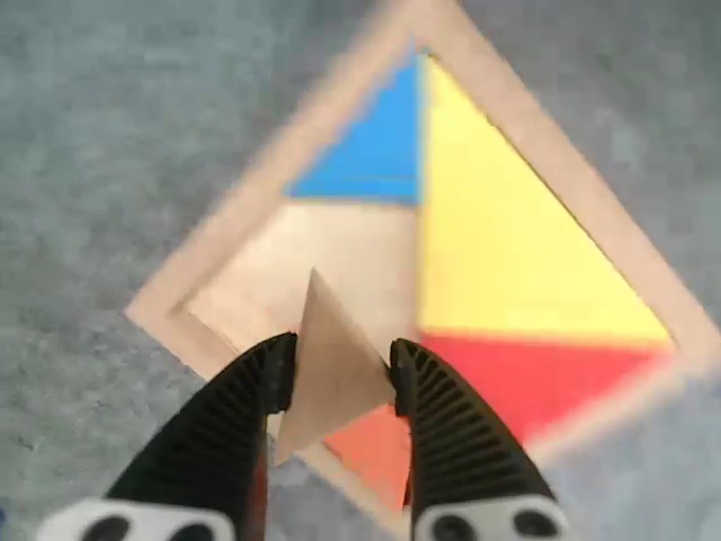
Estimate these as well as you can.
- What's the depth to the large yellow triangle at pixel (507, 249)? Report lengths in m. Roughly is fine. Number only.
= 0.13
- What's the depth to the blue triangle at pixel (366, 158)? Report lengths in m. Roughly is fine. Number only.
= 0.13
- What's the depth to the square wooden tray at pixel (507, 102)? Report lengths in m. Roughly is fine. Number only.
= 0.12
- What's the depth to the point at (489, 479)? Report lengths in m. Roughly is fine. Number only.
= 0.08
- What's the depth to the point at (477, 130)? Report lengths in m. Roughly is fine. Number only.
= 0.12
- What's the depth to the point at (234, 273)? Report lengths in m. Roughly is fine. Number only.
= 0.15
